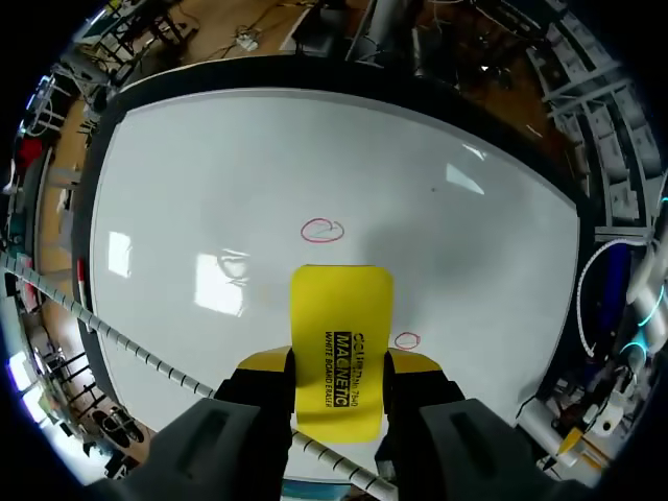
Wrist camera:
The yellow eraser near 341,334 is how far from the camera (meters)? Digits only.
0.092

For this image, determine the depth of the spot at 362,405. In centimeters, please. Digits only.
9.1

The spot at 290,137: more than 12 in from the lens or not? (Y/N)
N

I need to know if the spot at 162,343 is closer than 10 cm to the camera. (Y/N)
N

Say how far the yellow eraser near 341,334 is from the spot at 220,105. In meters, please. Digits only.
0.273

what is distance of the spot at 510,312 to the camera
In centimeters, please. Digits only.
23.2

